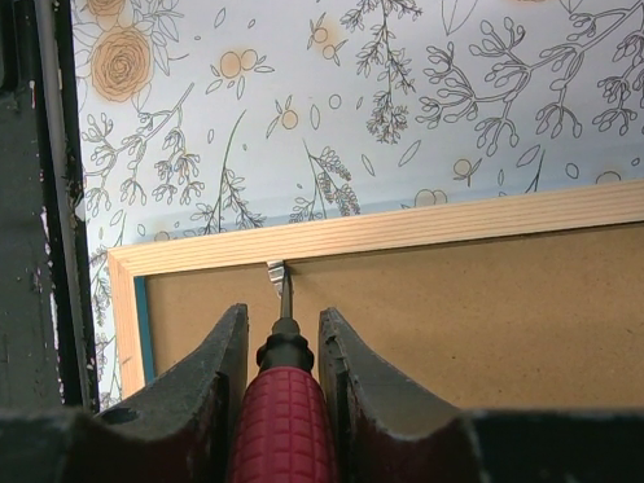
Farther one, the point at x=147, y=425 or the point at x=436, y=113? point at x=436, y=113
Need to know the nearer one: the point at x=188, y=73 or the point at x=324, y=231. point at x=324, y=231
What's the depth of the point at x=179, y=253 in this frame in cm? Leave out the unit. 23.4
